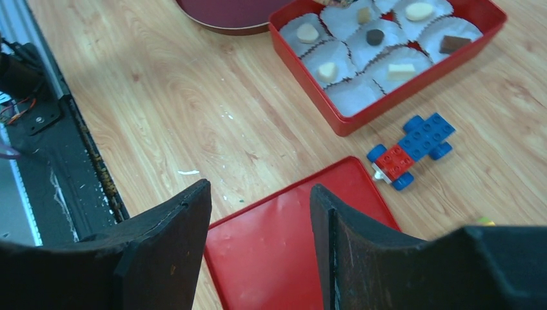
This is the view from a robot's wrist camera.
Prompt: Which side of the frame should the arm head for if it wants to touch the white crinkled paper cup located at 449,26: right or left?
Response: right

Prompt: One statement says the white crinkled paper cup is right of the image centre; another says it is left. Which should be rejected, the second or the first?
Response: the second

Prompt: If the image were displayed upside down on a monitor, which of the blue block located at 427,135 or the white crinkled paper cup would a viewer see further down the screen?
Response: the white crinkled paper cup

